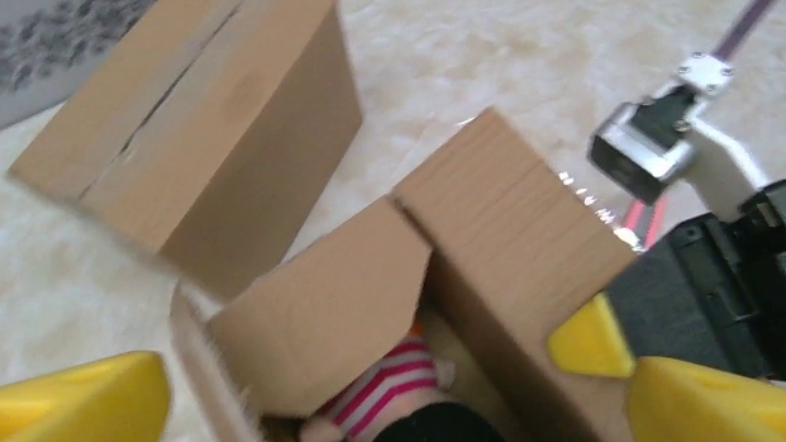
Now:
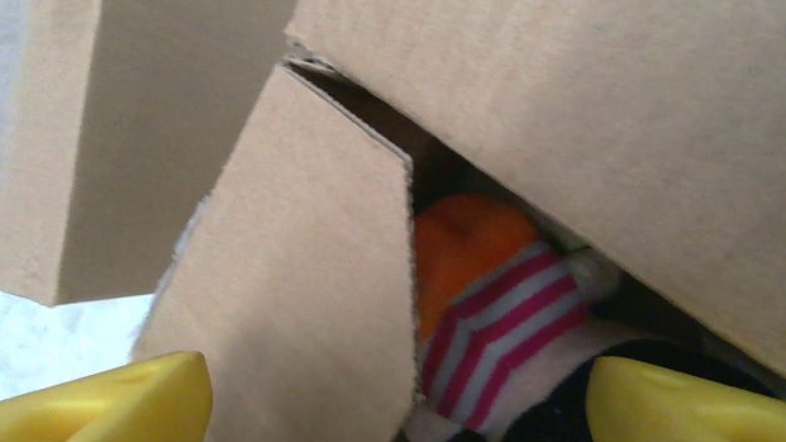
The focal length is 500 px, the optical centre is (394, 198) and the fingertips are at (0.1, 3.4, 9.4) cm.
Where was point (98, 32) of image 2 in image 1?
[250, 125]
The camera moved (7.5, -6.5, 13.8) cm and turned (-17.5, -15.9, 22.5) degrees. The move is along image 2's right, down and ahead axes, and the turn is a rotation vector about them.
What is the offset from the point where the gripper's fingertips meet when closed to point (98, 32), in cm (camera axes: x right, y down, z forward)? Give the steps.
Match in image 1: (250, 125)
Lens distortion: small
Without the rotation = (250, 125) rotated by (17.5, 15.9, -22.5) degrees = (337, 5)
Parallax in x = 337 - 98 = 239 px
Pixels from centre = 337 - 394 = -57 px
Depth = (focal length · move right - pixels from centre · move ahead) / parallax = (500 · 7.5 - (-57) · 13.8) / 239 = (3750 - (-786.6)) / 239 = 4536.6 / 239 = 19.0 cm
Right of the camera ≈ -11.4 cm
Down from the camera ≈ -6.4 cm
From the fingertips = (right, down, depth) - fingertips = (-11.4, -6.4, 19.0) - (0.1, 3.4, 9.4) = (-11.5, -9.8, 9.6) cm
If I closed now, would that point be between the fingertips? no
